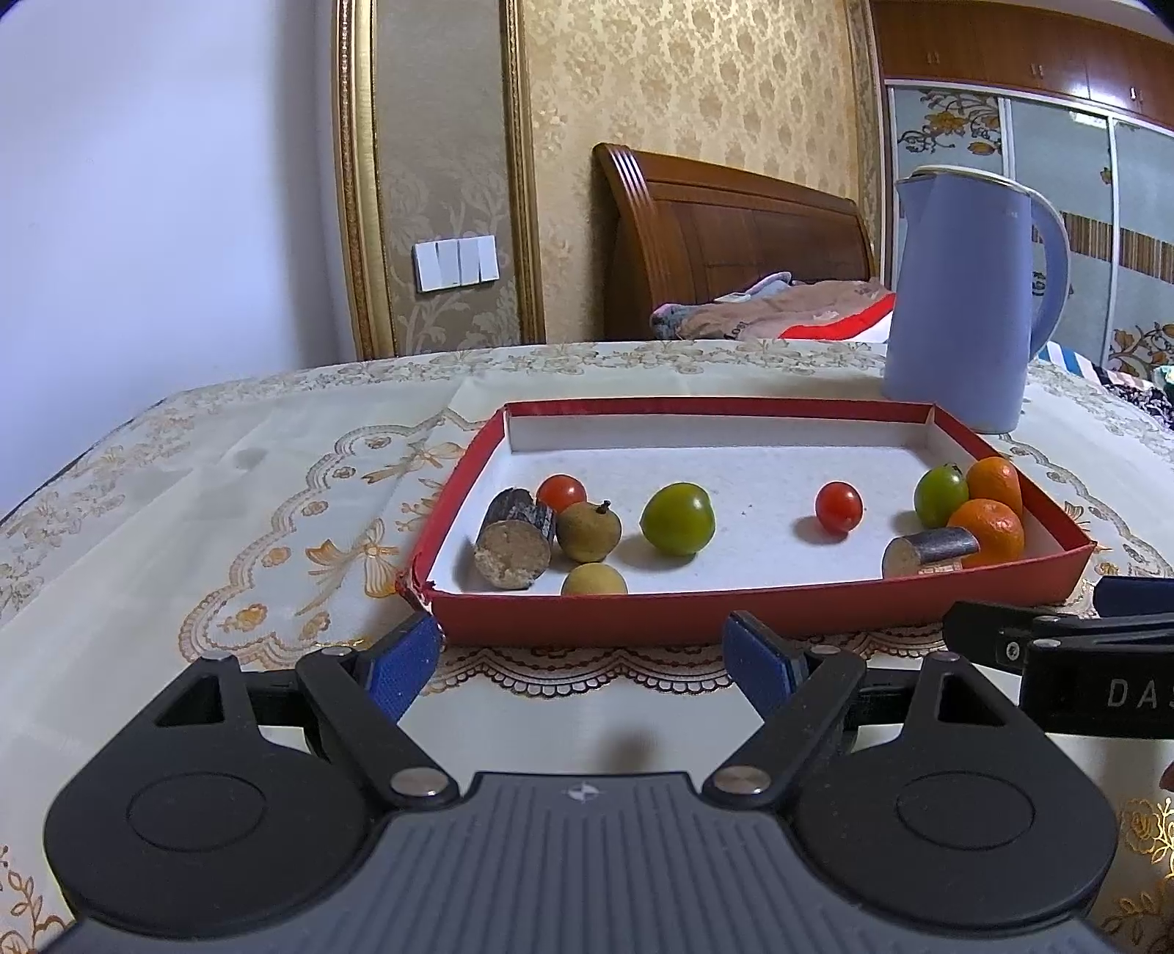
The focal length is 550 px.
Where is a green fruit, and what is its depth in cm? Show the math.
Position in the image: (679, 525)
Edges: (640, 519), (714, 519)
Apparent size = 714 - 640 = 74 px
Real size ≈ 3.4 cm
Distance = focal length * real size / apparent size = 550 * 3.4 / 74 = 25.3 cm
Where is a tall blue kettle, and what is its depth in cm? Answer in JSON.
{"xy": [968, 329], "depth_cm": 36.9}
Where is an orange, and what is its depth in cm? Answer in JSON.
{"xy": [992, 478], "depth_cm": 23.9}
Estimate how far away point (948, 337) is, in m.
0.383
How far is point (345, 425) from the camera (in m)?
0.443
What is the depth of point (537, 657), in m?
0.205
